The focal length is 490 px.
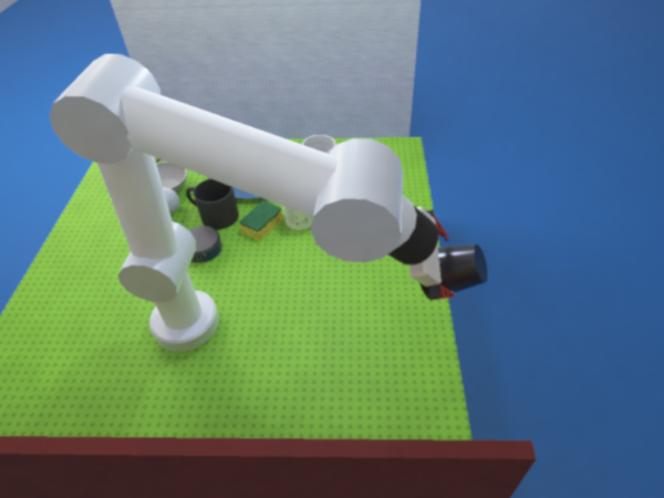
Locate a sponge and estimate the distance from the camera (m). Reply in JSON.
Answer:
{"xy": [261, 220], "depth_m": 1.090}

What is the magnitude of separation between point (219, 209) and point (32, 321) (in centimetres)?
42.3

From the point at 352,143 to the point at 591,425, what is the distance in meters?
1.280

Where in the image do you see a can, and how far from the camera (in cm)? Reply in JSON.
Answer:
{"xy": [206, 244], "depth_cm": 104.7}

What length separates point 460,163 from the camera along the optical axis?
2.253 metres

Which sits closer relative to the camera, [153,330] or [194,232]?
[153,330]

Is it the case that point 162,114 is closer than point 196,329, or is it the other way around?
point 162,114

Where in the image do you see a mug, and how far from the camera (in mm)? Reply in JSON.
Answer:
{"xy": [215, 210], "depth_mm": 1084}

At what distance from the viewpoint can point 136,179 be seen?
0.652 metres

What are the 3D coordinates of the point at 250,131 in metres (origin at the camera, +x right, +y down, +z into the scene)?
(-0.090, -0.131, 0.546)

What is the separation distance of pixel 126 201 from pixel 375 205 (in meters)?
0.379

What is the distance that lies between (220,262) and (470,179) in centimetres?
144.1

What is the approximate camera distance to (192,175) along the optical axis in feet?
4.165

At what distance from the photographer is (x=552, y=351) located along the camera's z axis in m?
1.567

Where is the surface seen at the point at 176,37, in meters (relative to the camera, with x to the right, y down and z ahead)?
(-0.478, -0.652, 1.516)

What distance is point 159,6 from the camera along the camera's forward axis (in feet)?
4.758

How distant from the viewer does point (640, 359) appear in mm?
1535

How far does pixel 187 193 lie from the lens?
1.133 m

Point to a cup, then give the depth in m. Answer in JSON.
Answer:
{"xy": [460, 268], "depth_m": 0.715}

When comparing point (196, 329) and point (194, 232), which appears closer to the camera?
point (196, 329)

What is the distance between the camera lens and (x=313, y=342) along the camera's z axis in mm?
910
